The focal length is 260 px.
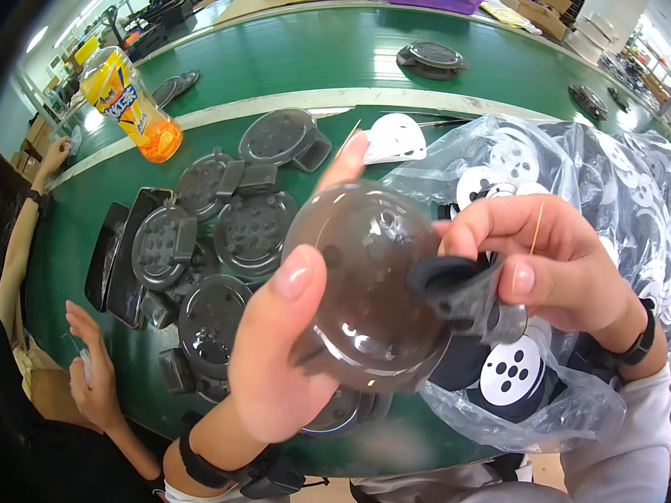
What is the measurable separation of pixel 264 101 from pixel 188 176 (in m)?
0.141

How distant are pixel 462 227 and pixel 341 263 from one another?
0.168 ft

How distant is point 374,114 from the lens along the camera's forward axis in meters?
0.272

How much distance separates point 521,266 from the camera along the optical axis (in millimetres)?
69

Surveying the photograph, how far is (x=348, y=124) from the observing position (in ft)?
0.893

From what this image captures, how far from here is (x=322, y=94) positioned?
291 mm

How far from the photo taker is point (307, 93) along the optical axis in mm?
296

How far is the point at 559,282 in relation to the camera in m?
0.069

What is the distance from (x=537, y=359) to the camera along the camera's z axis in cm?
15.5

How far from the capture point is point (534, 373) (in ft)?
0.505

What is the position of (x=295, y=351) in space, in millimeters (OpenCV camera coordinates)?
(-14, 33, 80)

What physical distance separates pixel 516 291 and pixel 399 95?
0.989 ft

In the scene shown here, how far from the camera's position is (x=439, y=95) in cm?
27.6

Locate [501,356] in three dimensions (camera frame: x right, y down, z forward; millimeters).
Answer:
(127, 84, 159)

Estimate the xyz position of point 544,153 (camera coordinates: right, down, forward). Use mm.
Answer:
(239, -116, 211)
